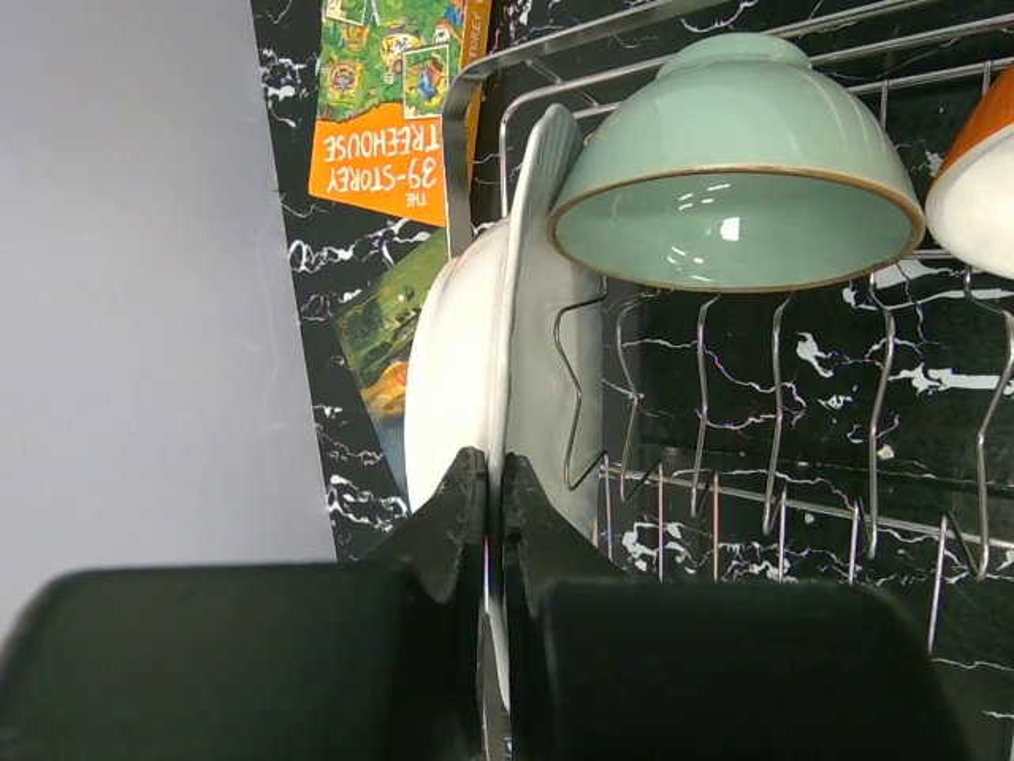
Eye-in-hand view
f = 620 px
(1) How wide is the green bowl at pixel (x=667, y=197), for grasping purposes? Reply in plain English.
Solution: The green bowl at pixel (x=667, y=197) measures 90 mm across.
